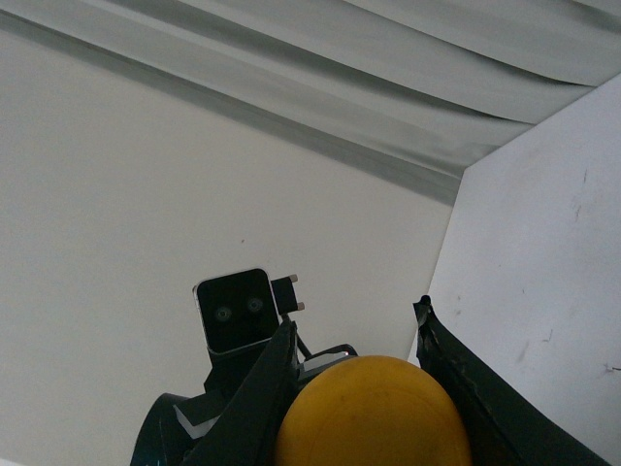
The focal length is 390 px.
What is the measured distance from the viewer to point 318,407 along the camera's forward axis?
0.236ft

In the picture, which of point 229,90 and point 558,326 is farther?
point 229,90

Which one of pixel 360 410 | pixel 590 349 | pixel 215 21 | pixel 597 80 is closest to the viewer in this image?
pixel 360 410

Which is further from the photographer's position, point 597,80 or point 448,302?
point 448,302

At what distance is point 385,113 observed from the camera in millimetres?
709

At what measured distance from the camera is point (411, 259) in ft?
2.821

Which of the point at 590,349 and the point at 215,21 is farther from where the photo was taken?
the point at 215,21

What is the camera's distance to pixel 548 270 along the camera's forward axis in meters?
0.503

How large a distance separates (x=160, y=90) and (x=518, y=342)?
2.639ft

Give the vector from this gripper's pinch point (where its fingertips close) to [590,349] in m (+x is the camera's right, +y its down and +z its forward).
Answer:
(0.283, 0.094, 0.298)

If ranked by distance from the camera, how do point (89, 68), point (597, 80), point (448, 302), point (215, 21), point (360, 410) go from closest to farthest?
point (360, 410) < point (597, 80) < point (215, 21) < point (448, 302) < point (89, 68)

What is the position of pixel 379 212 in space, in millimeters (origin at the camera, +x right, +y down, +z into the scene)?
(152, -57, 857)

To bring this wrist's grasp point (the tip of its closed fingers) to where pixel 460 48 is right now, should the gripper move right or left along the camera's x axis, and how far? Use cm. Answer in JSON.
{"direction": "right", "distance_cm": 18.8}

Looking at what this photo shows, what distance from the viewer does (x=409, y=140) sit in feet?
2.592

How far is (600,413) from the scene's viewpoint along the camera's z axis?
14.35 inches

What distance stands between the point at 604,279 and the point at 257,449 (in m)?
0.478

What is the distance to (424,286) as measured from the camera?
0.859m

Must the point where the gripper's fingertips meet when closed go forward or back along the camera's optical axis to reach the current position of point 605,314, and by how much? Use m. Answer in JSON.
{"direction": "forward", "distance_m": 0.294}

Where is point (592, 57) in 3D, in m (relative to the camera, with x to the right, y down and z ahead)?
(0.341, -0.219, 0.465)

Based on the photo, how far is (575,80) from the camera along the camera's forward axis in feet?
1.675

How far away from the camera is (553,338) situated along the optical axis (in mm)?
454

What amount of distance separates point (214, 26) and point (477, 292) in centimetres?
60.2

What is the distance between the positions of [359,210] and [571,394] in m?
0.531

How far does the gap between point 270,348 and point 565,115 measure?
25.75 inches

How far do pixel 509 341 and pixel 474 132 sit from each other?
0.376 metres

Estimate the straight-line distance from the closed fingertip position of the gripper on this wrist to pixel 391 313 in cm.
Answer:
77.8

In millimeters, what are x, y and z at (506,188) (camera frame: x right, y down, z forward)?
(340, -85, 668)
